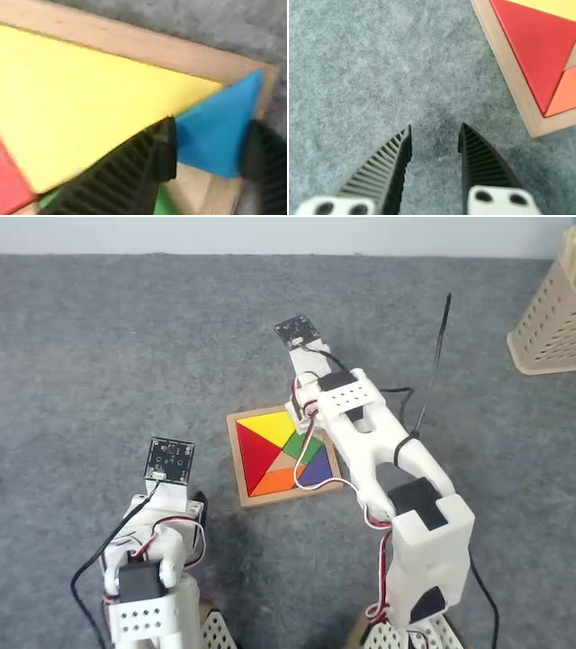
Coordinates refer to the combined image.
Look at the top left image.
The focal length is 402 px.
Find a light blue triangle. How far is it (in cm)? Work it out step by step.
Pixel: (220, 119)
Endpoints: (187, 110), (249, 125)
Size in the image = sqrt((249 - 187)^2 + (125 - 110)^2) = 64 px
Real size: about 2.0 cm
Depth = focal length * real size / size in the image = 402 * 2.0 / 64 = 12.6 cm
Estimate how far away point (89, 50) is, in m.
0.125
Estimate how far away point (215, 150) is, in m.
0.128
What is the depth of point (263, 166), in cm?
10.4
